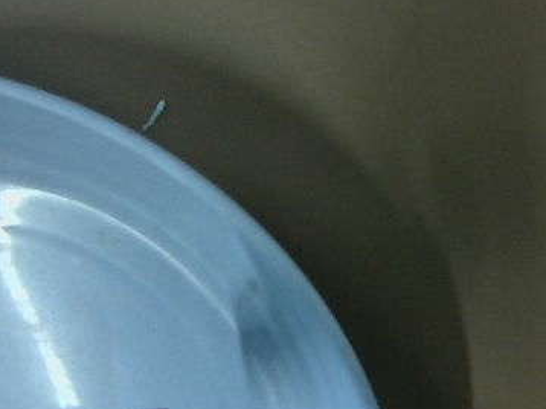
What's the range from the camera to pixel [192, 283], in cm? 16.1cm.
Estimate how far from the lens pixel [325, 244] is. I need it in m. 0.156m.
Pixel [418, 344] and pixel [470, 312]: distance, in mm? 14mm.
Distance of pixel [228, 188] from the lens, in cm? 15.6cm.
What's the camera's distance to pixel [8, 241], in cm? 16.7cm.
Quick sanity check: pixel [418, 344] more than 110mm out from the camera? Yes.
